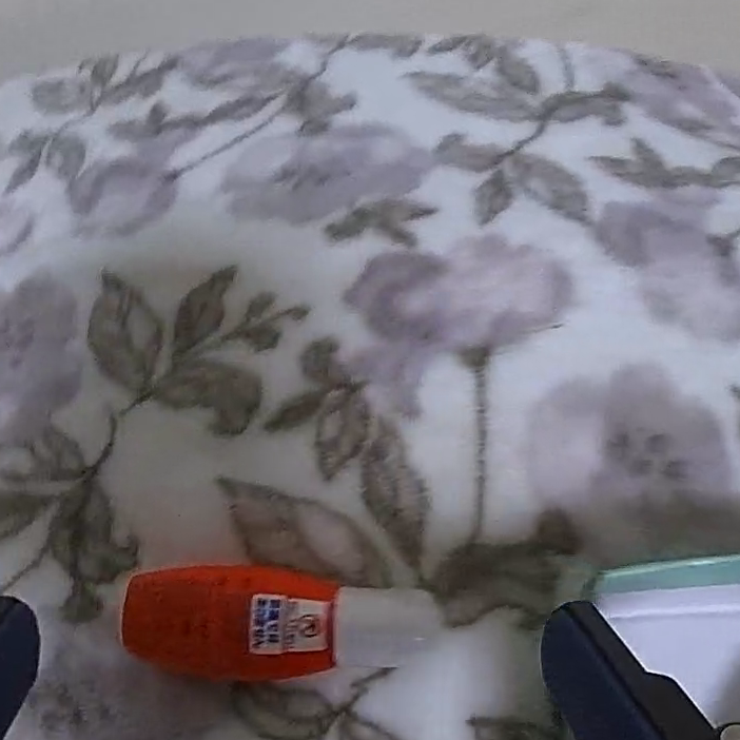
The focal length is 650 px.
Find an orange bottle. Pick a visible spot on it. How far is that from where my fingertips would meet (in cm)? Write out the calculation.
Where the fingertips would meet: pixel (290, 596), depth ≈ 12.9 cm
Orange bottle: pixel (229, 623), depth ≈ 14.2 cm
Ahead = object depth - fingertip depth = 14.2 - 12.9 = 1.3 cm
Right of the fingertips ≈ -1.4 cm
Down from the fingertips ≈ 1.0 cm
Total distance = √(ahead² + right² + down²) = √(1.3² + (-1.4)² + 1.0²) = 2.2 cm
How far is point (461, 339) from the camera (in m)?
0.183
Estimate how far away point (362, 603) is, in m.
0.140
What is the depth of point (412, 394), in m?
0.179
